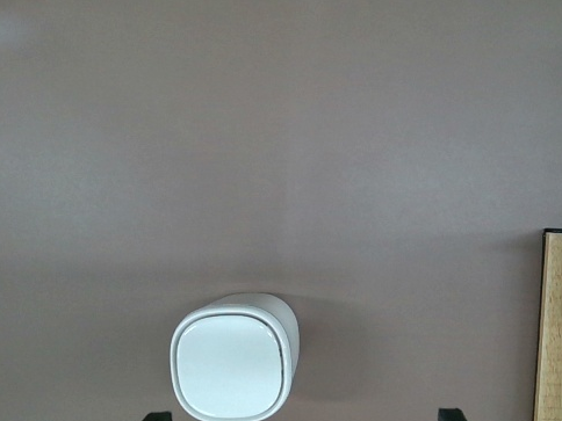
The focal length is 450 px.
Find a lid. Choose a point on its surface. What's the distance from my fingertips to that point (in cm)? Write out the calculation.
Where the fingertips would meet: pixel (310, 407), depth ≈ 15.5 cm
Lid: pixel (229, 363), depth ≈ 48.3 cm
Ahead = object depth − fingertip depth = 48.3 − 15.5 = 32.8 cm
Right of the fingertips ≈ -10.8 cm
Down from the fingertips ≈ 6.6 cm
Distance = √(ahead² + right² + down²) = √(32.8² + (-10.8)² + 6.6²) = 35.2 cm
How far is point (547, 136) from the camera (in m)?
0.589
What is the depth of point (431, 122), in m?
0.593
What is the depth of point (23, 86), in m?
0.607
